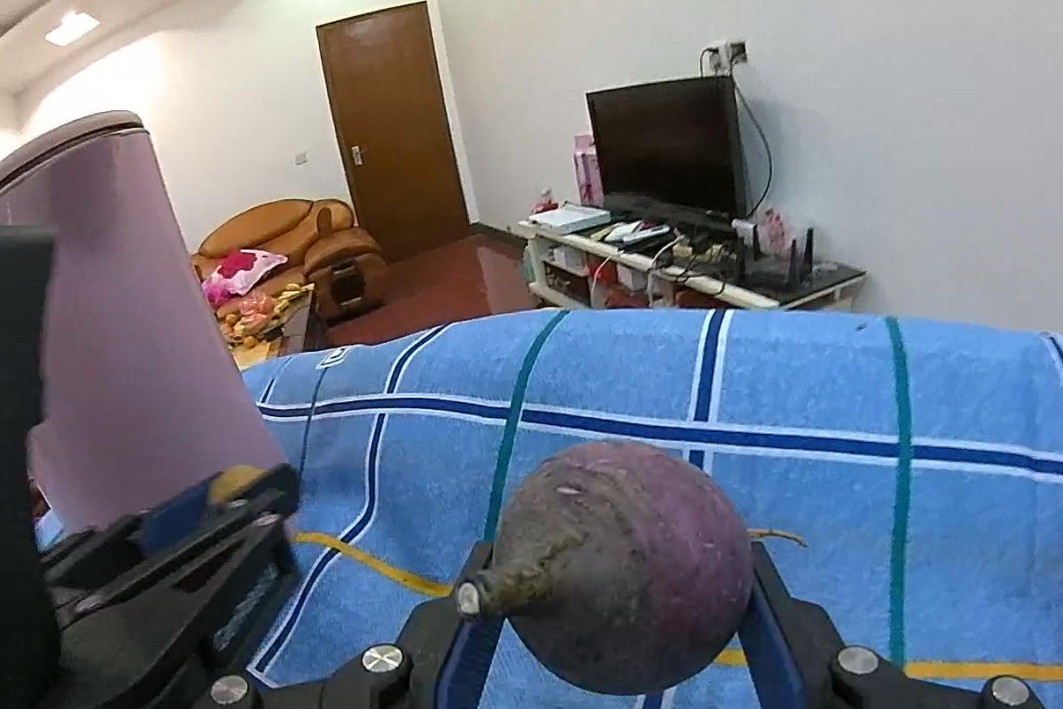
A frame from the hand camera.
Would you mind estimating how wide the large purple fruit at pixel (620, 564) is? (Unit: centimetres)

4.8 centimetres

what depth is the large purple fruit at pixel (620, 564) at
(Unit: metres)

0.084 metres

